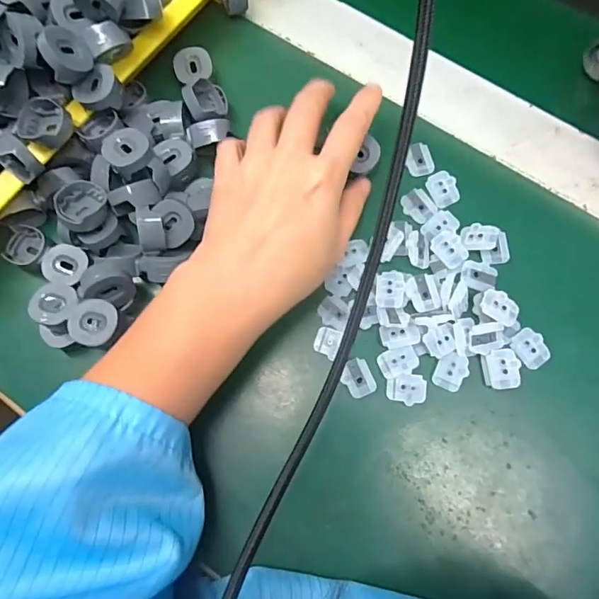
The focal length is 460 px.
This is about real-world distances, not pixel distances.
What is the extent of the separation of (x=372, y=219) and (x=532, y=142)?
0.12 meters

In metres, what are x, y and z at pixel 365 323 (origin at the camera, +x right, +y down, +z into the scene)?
(0.039, 0.014, 0.270)

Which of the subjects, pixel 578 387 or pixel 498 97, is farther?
pixel 498 97

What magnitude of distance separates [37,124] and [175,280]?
0.453 feet

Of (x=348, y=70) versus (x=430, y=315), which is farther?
(x=348, y=70)

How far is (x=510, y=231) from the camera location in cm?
28.2

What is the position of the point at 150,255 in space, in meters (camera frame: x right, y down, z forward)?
(-0.086, -0.025, 0.269)

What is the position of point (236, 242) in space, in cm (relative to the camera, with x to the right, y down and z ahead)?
(-3.1, -2.8, 23.0)

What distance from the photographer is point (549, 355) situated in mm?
263

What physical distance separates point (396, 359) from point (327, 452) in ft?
0.21

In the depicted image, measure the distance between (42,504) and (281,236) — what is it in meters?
0.15

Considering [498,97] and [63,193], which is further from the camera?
[498,97]

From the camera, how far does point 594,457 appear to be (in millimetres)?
251

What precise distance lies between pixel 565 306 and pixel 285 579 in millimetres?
211

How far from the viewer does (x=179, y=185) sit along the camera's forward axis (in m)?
0.29

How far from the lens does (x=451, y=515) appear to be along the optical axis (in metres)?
0.25

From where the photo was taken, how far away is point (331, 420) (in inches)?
10.52

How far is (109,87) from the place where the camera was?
0.27 metres

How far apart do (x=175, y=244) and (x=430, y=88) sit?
7.88 inches

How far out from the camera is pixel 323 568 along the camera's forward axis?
24.4cm

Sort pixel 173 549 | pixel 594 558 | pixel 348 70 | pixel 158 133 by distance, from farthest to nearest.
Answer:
pixel 348 70
pixel 158 133
pixel 594 558
pixel 173 549

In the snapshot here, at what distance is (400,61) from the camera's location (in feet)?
1.04

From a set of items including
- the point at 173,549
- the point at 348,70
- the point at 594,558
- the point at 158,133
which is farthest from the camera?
the point at 348,70
